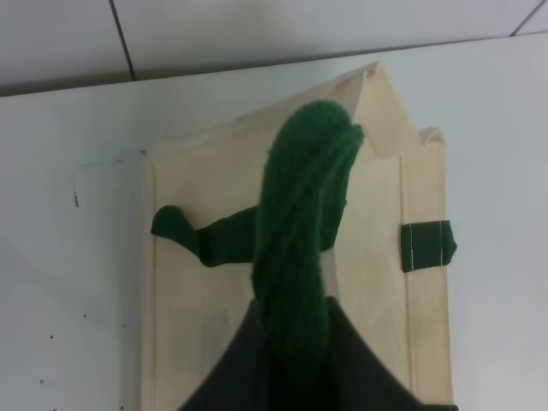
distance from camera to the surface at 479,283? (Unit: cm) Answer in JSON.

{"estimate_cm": 48.8}

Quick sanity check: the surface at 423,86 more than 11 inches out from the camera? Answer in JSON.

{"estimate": true}

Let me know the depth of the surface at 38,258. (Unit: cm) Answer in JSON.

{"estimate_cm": 45.8}

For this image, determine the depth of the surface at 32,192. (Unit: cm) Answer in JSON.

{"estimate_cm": 47.0}

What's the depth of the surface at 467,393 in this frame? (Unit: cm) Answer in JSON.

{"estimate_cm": 46.2}

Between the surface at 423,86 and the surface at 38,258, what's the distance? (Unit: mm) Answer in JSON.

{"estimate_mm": 402}

